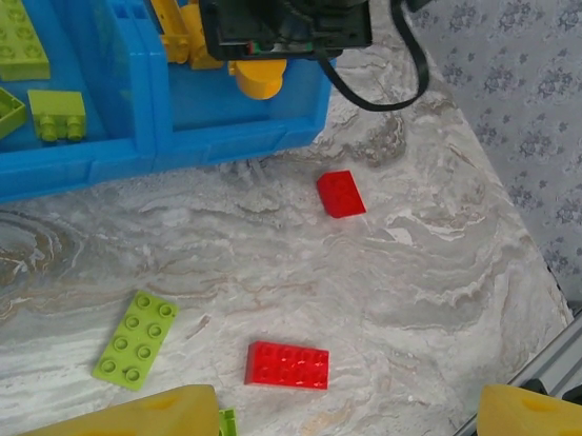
(1) The blue bin at pixel (89,38) is where the red two-by-four brick at pixel (275,364) has to end up. Which way does it move, left or right?
Solution: left
(2) The blue bin at pixel (89,38) is the goal: which vertical direction on screen gets the red two-by-four brick at pixel (275,364) there?
Solution: up
(3) Does forward motion of 34 cm put the gripper's fingertips on the near side of the point level with the blue bin at pixel (89,38)? (Y/N)
Solution: N
(4) If we drive the gripper forward 33 cm, do the fingertips stop short of the point where they'd be even with the red two-by-four brick at pixel (275,364)? (Y/N)
Solution: N
